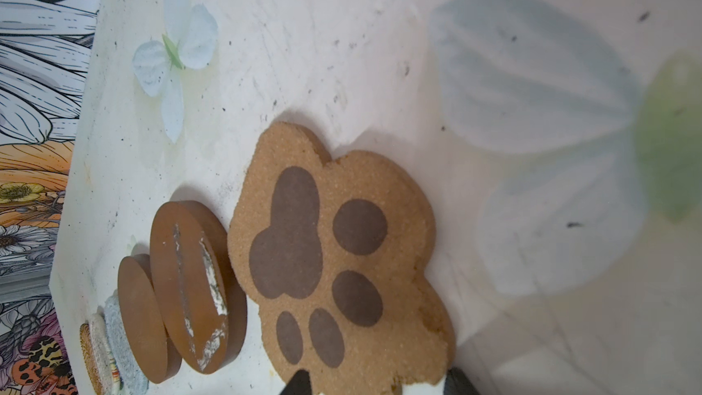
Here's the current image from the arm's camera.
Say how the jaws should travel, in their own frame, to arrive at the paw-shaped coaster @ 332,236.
Left by 1.7 centimeters, up by 3.5 centimeters, forward by 3.5 centimeters
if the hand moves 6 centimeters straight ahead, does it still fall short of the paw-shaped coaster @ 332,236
Nope
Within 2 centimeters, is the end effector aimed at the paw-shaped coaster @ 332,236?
Nope
